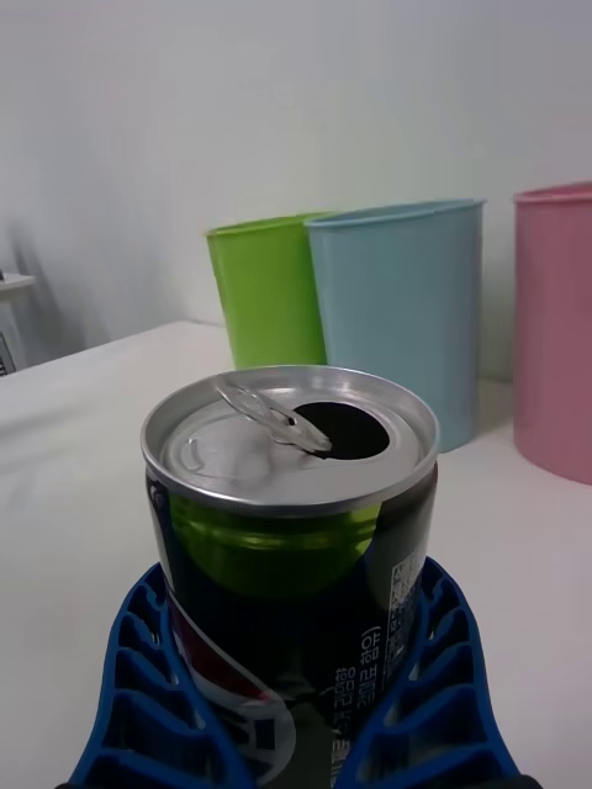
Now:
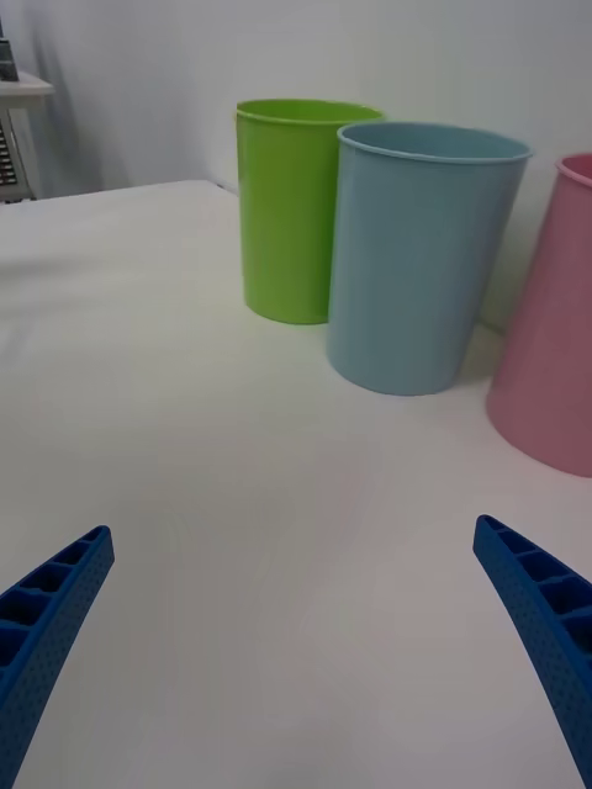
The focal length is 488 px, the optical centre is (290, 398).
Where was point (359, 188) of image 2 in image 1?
[337, 262]
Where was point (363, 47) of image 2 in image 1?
[305, 173]
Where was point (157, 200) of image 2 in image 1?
[142, 345]
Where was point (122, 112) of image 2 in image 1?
[99, 284]
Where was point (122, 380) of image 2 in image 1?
[137, 503]
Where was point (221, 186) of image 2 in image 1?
[199, 323]
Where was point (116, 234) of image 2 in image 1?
[108, 379]
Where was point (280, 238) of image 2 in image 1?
[269, 335]
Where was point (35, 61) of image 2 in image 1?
[15, 262]
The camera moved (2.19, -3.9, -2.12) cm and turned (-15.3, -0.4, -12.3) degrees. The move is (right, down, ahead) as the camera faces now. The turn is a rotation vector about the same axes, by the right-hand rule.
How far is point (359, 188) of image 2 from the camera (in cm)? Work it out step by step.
Same point in image 1: (337, 262)
Lens distortion: small
With the camera's turn undone = (337, 262) rotated by (15.3, 0.4, 12.3) degrees = (393, 123)
Disparity in y = 123 - 188 = -65 px
Pixels from centre = 123 - 398 = -275 px
Depth = (focal length · move down - pixels from centre · move ahead) / disparity = (488 · (-3.9) - (-275) · (-2.12)) / (-65) = (-1903.2 - 583) / (-65) = -2486.2 / (-65) = 38.2 cm
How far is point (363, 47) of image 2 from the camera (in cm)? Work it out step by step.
Same point in image 1: (305, 173)
Lens distortion: too large to triangulate
Estimated depth ≈ 62.5 cm
